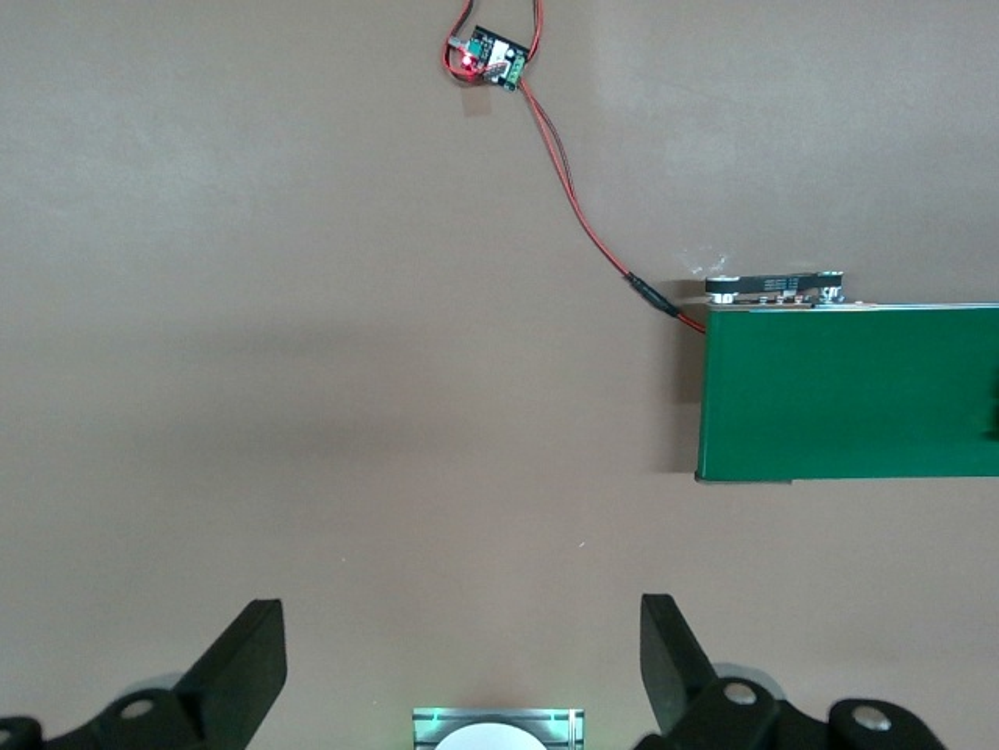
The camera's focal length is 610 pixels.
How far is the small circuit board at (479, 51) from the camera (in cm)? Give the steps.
Actual span: about 6.3 cm
Edges: (452, 40), (522, 70)
Span in pixels = sqrt((522 - 452)^2 + (70 - 40)^2) = 76 px
Depth = focal length * actual span / span in pixels = 610 * 6.3 / 76 = 50.6 cm
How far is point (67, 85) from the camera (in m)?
0.521
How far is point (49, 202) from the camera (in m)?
0.547
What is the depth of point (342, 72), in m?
0.512
